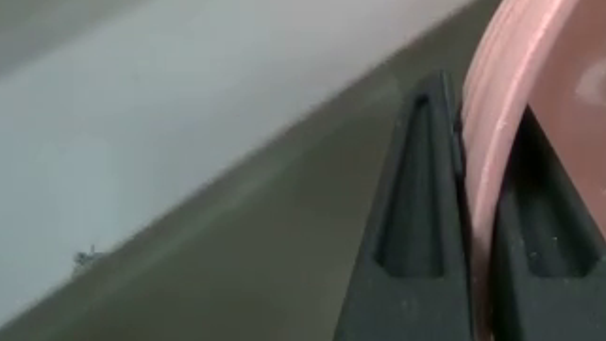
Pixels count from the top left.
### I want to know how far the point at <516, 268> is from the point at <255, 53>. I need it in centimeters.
8.9 cm

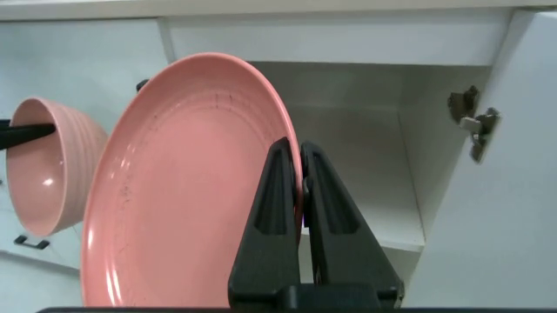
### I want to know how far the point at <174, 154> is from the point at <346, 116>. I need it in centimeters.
69.1 cm

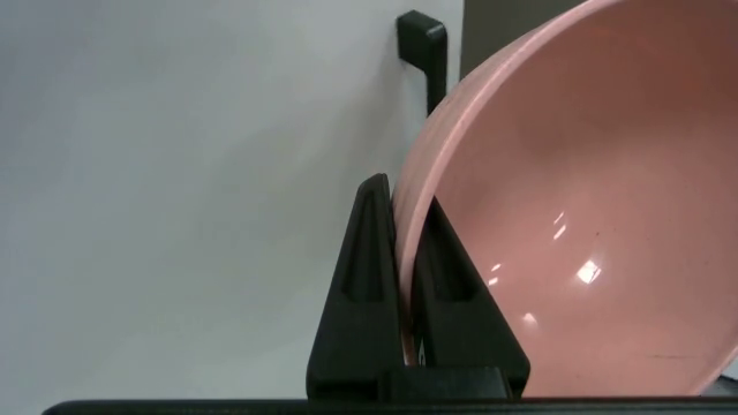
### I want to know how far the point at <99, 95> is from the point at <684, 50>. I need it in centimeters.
18.0 cm

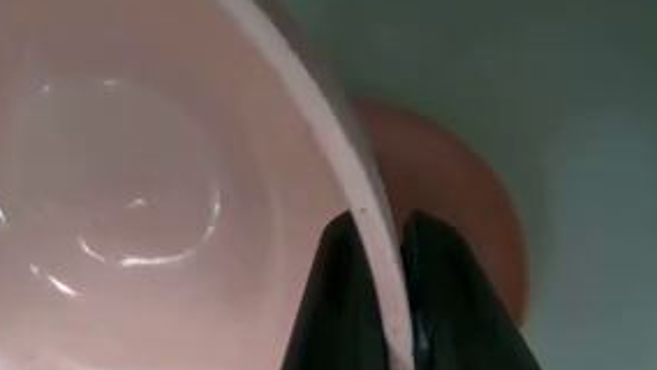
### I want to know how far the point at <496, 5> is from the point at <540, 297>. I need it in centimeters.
14.3 cm

